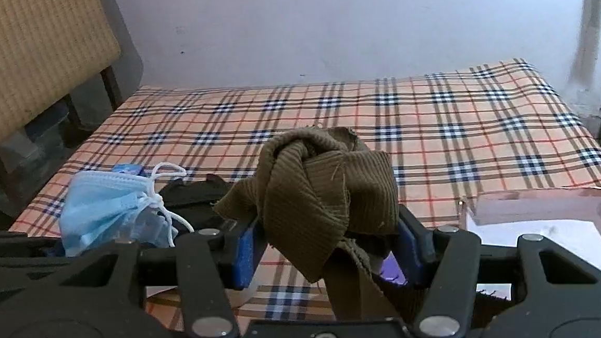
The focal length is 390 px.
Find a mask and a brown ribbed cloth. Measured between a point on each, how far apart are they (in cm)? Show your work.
Mask: pixel (107, 206), depth ≈ 17.0 cm
Brown ribbed cloth: pixel (318, 189), depth ≈ 11.4 cm
Difference in the image plane ≈ 11.0 cm
Depth difference = 17.0 - 11.4 = 5.6 cm
Distance = sqrt(difference in the image plane^2 + depth difference^2) = sqrt(11.0^2 + 5.6^2) = 12.3 cm
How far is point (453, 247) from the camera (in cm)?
8.7
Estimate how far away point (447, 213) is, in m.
0.411
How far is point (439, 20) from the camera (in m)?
1.028
